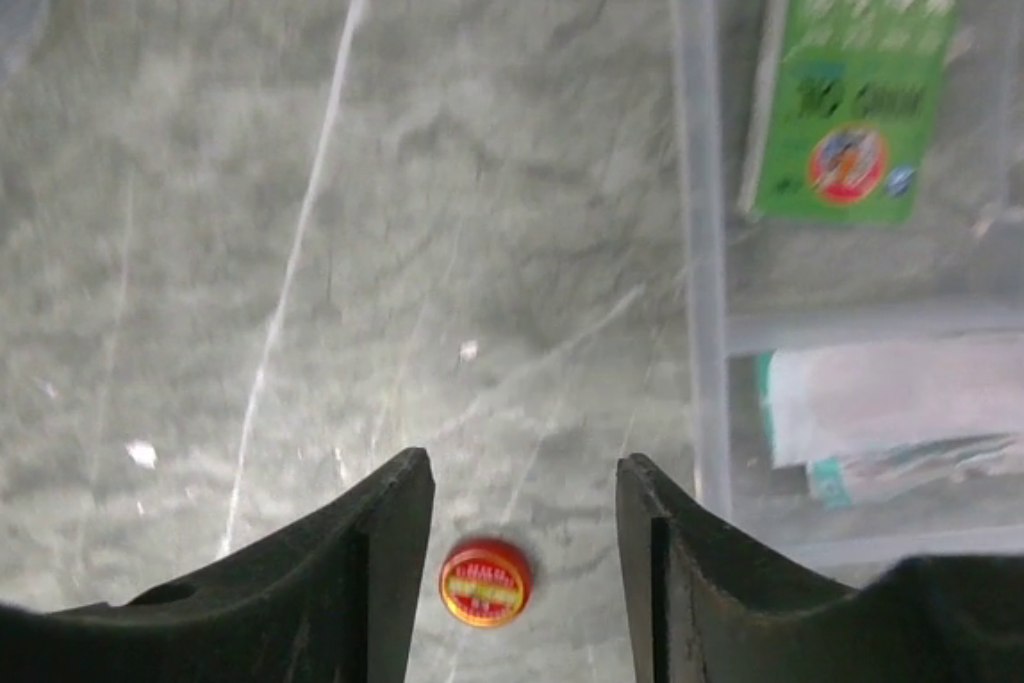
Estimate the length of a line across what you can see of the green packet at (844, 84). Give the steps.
Real size ≈ 3.6 cm
Edges: (759, 72), (937, 97)
Size in the image = sqrt((937 - 759)^2 + (97 - 72)^2) = 180 px
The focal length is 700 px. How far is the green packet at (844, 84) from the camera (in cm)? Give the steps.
Depth = focal length * real size / size in the image = 700 * 3.6 / 180 = 14.0 cm
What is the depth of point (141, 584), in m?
0.208
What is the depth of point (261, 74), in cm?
16.1
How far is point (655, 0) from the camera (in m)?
0.153
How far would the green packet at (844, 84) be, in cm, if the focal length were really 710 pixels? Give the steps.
Depth = focal length * real size / size in the image = 710 * 3.6 / 180 = 14.2 cm
